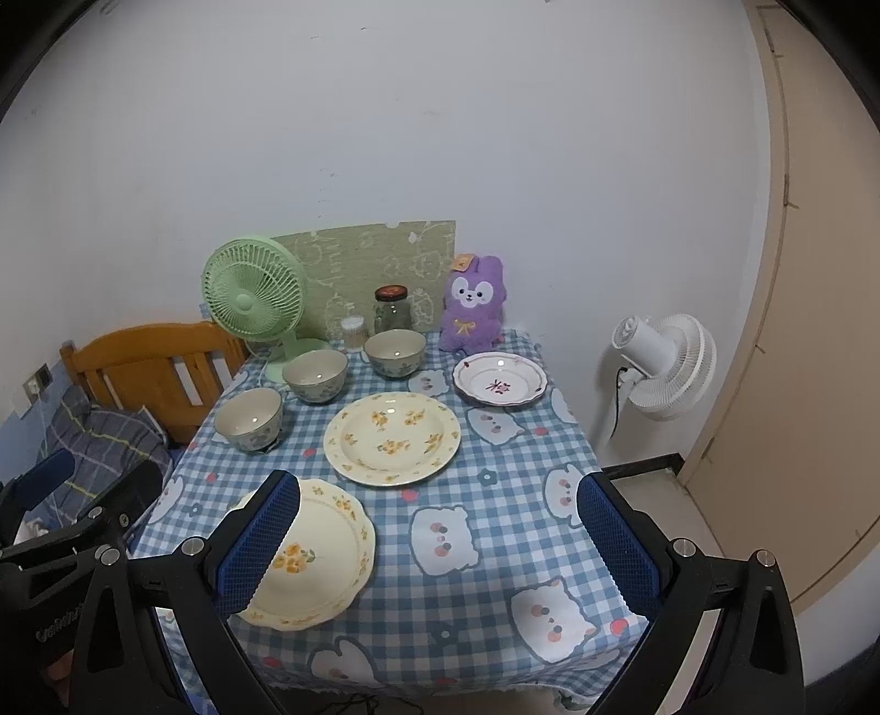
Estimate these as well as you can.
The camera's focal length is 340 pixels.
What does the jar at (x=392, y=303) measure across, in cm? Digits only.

7.4

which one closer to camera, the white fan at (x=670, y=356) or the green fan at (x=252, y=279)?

green fan

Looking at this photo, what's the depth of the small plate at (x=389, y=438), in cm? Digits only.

52.5

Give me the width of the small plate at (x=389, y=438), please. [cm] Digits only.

20.3

